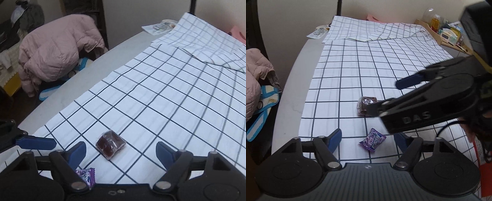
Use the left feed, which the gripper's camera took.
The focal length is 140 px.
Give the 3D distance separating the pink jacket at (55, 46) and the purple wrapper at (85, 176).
~28.1 inches

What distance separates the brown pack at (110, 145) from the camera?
~7.4 inches

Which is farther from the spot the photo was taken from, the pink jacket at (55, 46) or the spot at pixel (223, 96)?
The pink jacket at (55, 46)

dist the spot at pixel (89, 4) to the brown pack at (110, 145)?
~133.8 inches

